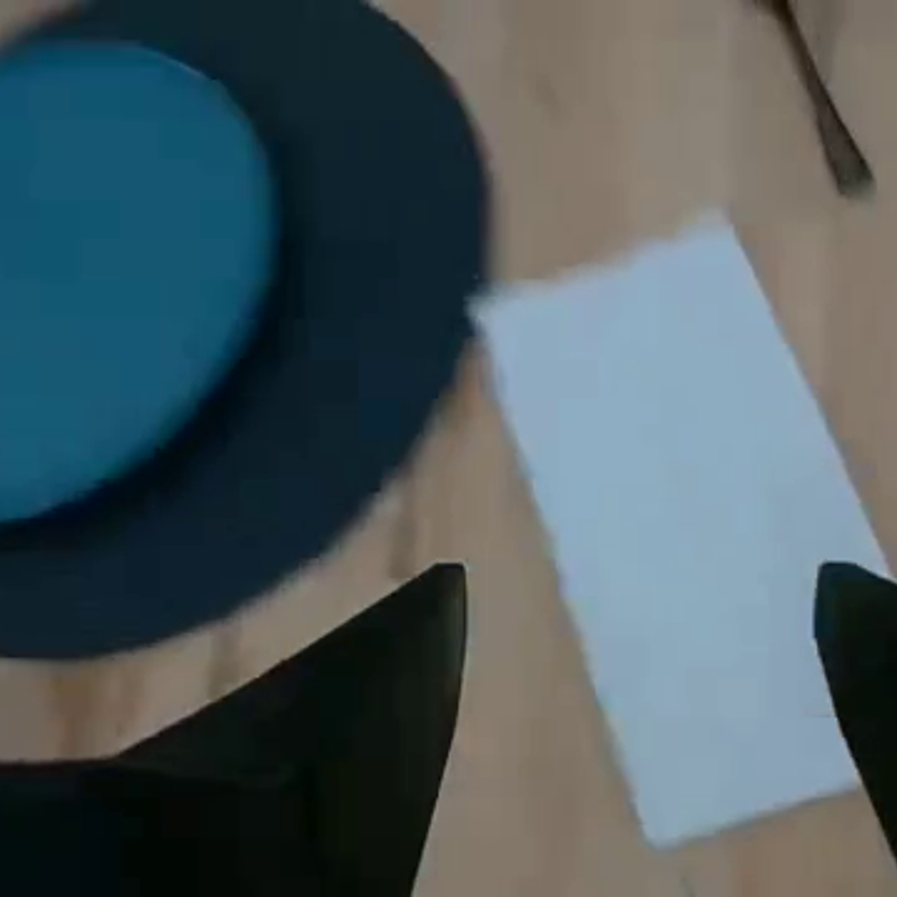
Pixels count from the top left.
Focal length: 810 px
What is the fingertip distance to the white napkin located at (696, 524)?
22.6 centimeters.
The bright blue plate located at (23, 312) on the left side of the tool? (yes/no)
Yes.
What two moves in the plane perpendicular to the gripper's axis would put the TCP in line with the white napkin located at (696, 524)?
4.3 centimeters right; 8.7 centimeters down.
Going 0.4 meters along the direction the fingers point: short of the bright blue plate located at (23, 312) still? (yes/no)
No.
